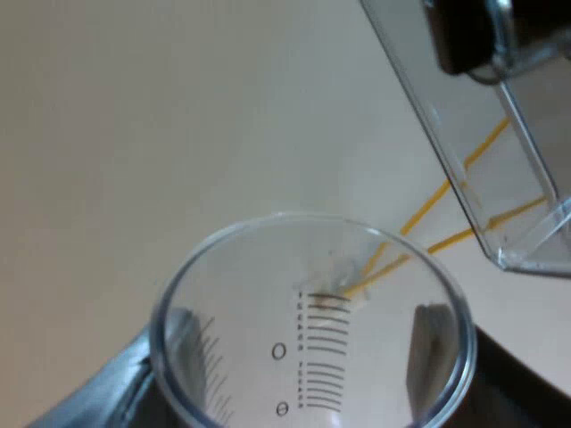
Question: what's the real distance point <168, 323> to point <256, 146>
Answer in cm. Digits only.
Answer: 72

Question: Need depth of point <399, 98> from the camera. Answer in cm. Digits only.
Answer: 85

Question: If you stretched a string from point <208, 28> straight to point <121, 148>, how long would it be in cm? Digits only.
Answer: 21

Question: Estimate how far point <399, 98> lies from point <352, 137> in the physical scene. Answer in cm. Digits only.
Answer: 10

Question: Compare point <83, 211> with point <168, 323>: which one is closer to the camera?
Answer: point <168, 323>

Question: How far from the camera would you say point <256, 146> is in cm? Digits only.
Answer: 82

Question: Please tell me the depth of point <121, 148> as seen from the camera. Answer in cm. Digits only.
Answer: 74

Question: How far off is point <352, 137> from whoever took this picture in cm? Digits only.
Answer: 85

